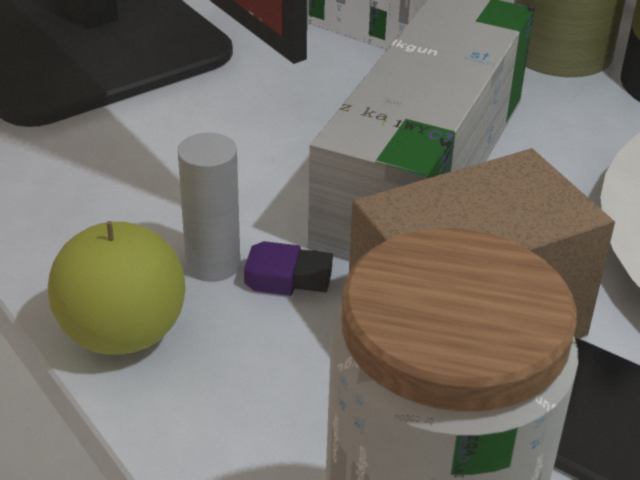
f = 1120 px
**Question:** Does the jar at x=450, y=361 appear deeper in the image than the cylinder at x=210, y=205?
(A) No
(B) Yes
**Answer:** (A)

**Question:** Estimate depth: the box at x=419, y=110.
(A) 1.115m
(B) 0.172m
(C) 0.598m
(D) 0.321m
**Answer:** (C)

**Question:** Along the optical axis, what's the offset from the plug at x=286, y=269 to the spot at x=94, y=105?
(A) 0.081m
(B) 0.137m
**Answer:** (B)

